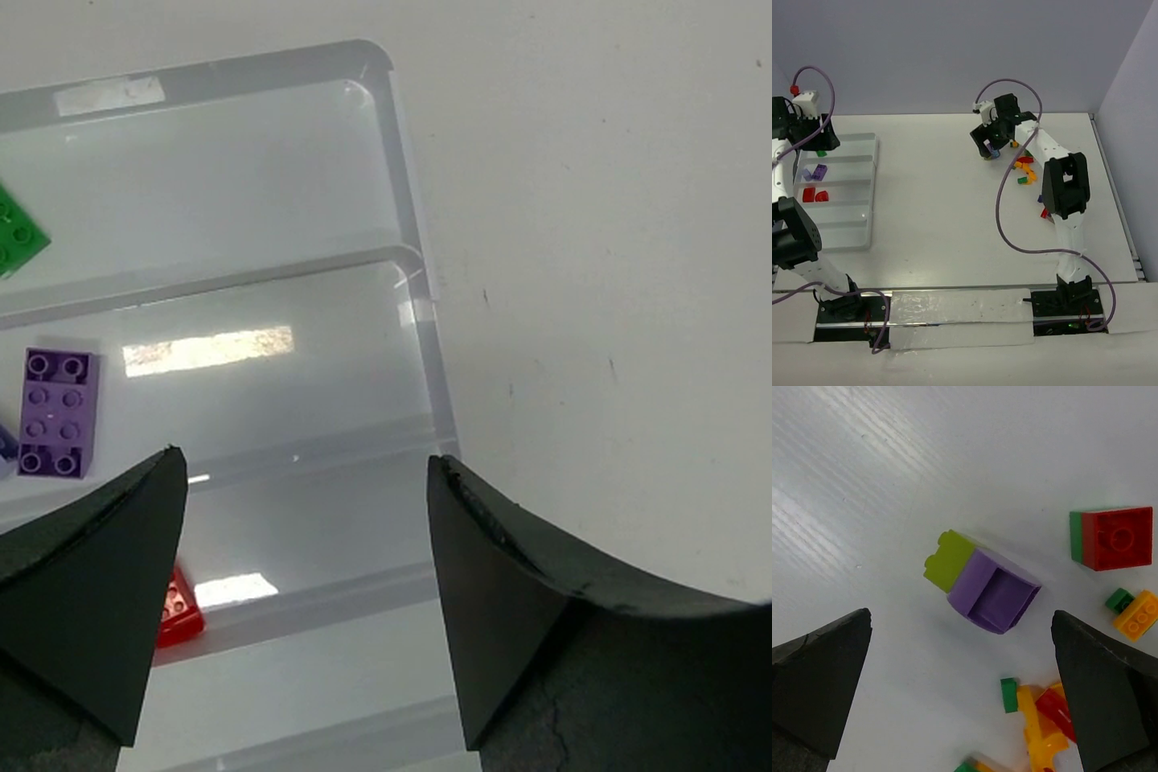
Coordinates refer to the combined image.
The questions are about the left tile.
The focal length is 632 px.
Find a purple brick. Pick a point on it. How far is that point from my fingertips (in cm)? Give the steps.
Where the fingertips would meet: pixel (303, 465), depth ≈ 14.9 cm
Purple brick: pixel (58, 414), depth ≈ 30.9 cm
Forward = object depth - fingertip depth = 30.9 - 14.9 = 16.0 cm
Right of the fingertips ≈ -12.7 cm
Down from the fingertips ≈ -0.6 cm
Distance = sqrt(forward^2 + right^2 + down^2) = sqrt(16.0^2 + (-12.7)^2 + (-0.6)^2) = 20.4 cm
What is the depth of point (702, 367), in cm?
37.5
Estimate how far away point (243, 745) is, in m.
0.341
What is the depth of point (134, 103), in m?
0.327
